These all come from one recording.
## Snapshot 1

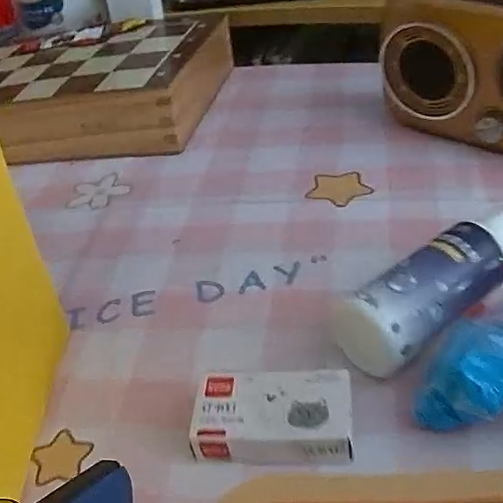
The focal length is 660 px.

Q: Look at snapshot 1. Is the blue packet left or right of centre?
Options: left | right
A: right
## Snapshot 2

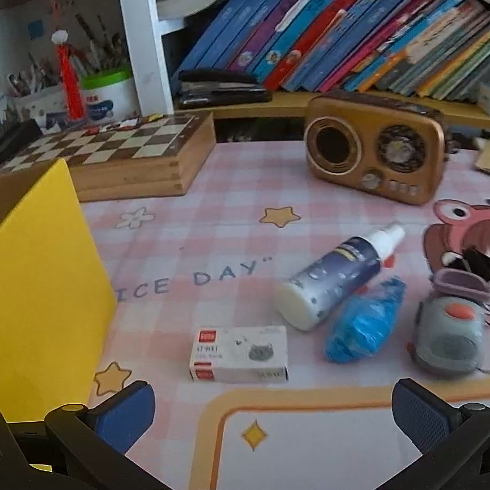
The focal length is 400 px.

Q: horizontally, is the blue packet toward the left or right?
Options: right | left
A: right
